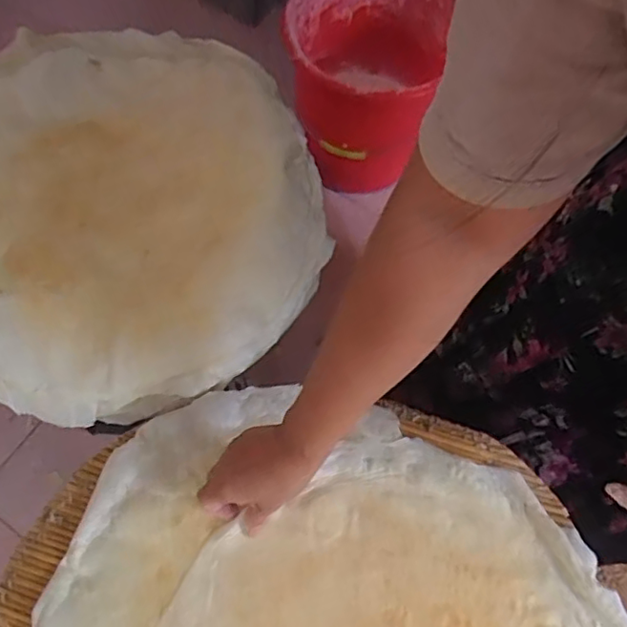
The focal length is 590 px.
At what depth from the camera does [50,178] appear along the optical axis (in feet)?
2.37

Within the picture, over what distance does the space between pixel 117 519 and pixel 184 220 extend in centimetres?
35.0

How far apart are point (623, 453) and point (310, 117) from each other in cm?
79.4

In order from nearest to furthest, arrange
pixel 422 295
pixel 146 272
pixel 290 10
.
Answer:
pixel 422 295
pixel 146 272
pixel 290 10

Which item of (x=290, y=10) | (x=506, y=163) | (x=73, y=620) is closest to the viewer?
(x=506, y=163)

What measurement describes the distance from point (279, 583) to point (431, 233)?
366mm

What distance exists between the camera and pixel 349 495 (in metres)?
0.61

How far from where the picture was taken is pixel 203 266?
674mm

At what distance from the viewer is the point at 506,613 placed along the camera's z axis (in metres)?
0.56

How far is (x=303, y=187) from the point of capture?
2.527 ft

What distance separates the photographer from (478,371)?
0.74m

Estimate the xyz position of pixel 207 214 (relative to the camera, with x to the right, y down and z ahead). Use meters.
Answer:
(-0.127, -0.111, 0.712)

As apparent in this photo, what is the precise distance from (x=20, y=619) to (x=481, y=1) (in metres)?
0.60

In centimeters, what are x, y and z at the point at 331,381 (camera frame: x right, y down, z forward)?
(1.2, 5.4, 45.9)

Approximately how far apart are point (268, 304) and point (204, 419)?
0.15 metres

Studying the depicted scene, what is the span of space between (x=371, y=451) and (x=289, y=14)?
0.89m

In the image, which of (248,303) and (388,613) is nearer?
(388,613)

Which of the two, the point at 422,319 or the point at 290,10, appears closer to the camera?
the point at 422,319

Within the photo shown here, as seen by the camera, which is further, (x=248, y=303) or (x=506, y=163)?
(x=248, y=303)

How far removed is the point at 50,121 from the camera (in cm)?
74.7

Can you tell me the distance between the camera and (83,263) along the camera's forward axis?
0.67 meters

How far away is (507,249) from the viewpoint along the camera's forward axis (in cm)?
40.0

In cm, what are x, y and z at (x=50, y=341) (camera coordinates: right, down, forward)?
(-28.0, 3.0, 60.6)
